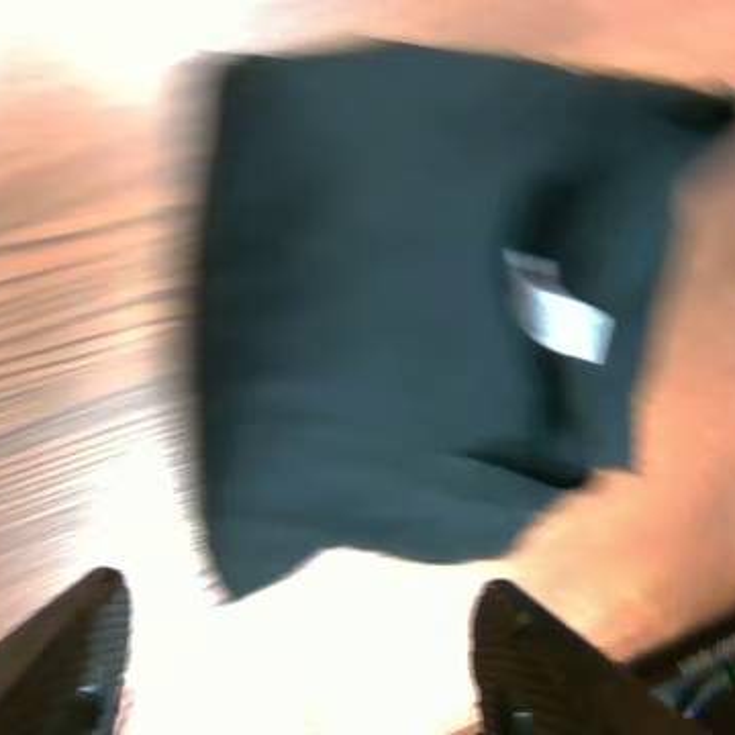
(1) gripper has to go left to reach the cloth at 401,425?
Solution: Nope
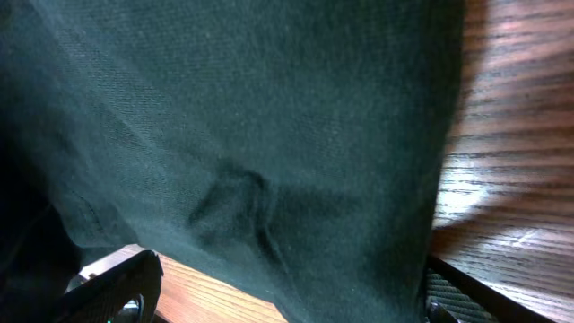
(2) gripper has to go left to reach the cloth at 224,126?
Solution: Yep
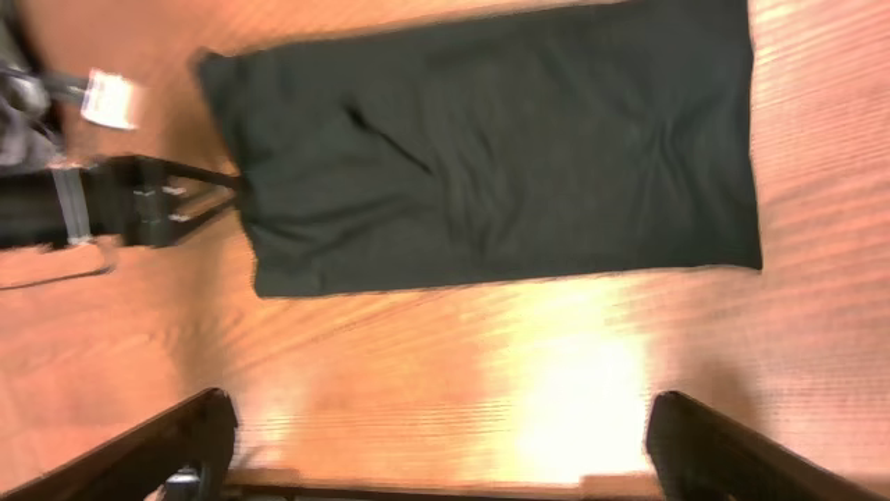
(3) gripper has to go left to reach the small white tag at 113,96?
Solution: Yep
